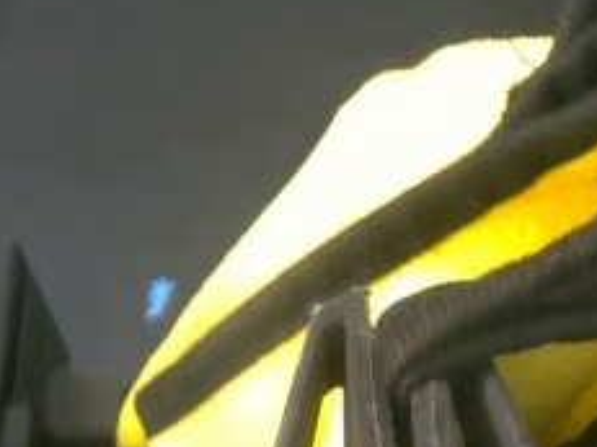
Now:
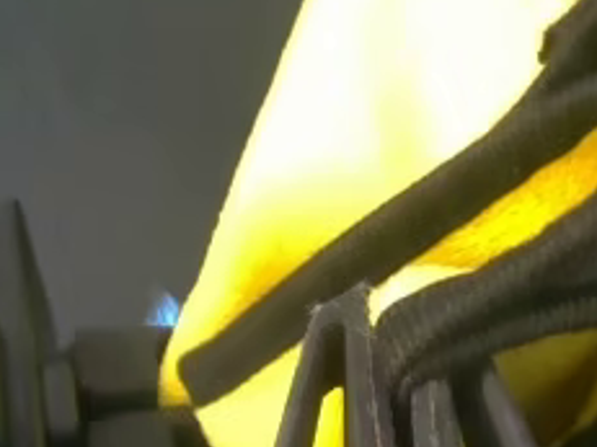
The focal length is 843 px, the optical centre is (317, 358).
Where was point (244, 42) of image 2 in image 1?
hidden
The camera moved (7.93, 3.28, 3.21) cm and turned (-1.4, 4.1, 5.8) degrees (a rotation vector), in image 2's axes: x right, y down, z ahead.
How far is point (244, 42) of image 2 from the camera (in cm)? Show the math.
Match in image 1: hidden, so can't triangulate
Estimated depth ≈ 35.0 cm
